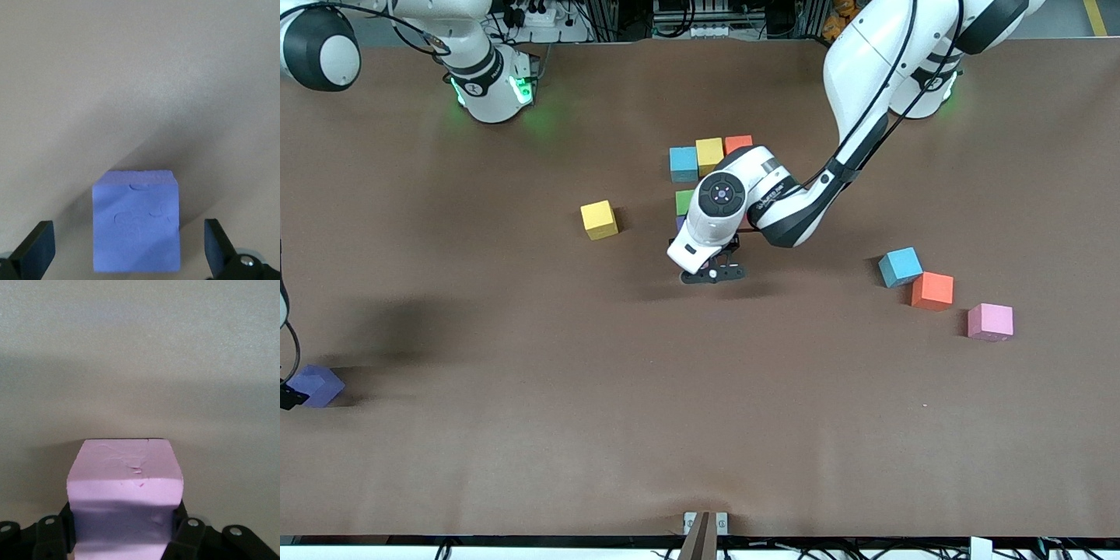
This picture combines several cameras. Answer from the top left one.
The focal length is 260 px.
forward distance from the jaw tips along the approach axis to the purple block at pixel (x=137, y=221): 1.0 cm
